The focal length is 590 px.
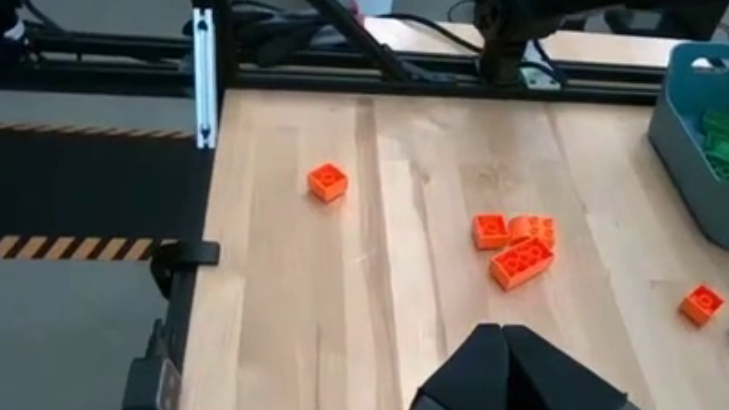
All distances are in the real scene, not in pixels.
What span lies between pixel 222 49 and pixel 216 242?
25.1cm

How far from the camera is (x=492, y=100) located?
0.79m

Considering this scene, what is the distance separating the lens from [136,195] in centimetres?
177.4

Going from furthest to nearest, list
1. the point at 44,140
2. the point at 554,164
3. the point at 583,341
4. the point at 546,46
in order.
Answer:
1. the point at 44,140
2. the point at 546,46
3. the point at 554,164
4. the point at 583,341

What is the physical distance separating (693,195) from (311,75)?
0.50 meters

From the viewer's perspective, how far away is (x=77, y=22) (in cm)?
227.7

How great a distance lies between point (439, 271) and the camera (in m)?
0.59

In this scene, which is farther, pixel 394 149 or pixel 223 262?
pixel 394 149

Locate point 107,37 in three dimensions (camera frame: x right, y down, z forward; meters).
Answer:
(-0.313, -0.207, 0.798)

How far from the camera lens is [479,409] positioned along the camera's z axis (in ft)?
0.22

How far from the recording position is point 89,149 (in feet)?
6.18

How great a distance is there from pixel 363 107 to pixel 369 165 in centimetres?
10.6

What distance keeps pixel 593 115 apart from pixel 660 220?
0.645 feet

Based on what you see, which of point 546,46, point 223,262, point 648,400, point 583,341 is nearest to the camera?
point 648,400

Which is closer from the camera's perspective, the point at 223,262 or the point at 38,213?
the point at 223,262

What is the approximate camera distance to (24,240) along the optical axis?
1.64 metres

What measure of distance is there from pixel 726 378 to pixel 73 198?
1.69 meters

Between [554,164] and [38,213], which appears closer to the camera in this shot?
[554,164]

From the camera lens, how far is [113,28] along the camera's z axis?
89.24 inches

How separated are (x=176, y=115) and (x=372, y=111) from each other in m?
1.41

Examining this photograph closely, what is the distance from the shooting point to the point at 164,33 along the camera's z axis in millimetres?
2264

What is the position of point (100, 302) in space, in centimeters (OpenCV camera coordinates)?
(-63.9, 24.2, 154.0)

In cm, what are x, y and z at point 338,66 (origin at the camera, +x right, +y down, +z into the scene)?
(-3.1, -18.3, 80.6)
